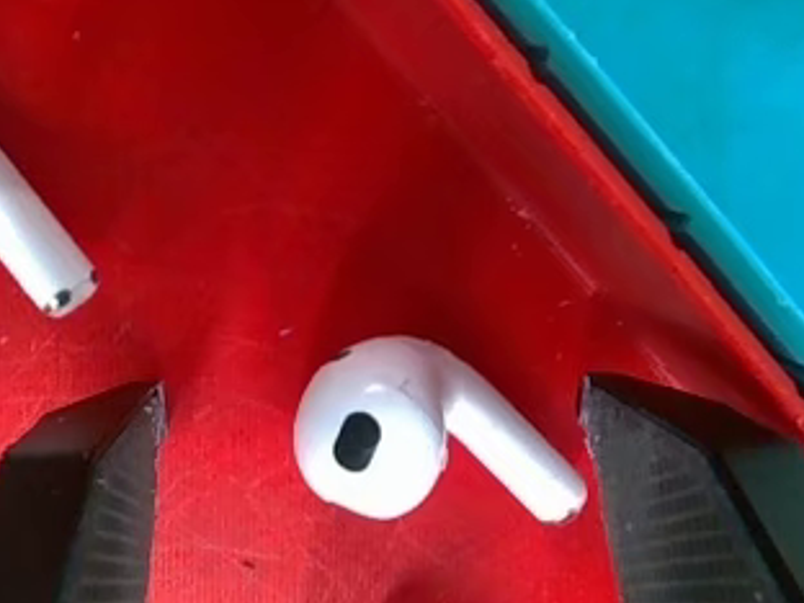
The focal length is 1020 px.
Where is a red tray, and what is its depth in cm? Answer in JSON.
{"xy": [161, 94], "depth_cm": 10.8}
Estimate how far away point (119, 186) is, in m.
0.109
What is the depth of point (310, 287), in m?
0.114
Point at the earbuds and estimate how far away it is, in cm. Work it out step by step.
Pixel: (392, 434)
Edge pixels: (294, 426), (534, 429)
Size in pixels = sqrt((534 - 294)^2 + (429 - 426)^2) = 240 px
Physical size ≈ 2.7 cm
Depth = focal length * physical size / size in pixels = 1020 * 2.7 / 240 = 11.5 cm
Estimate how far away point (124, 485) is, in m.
0.093
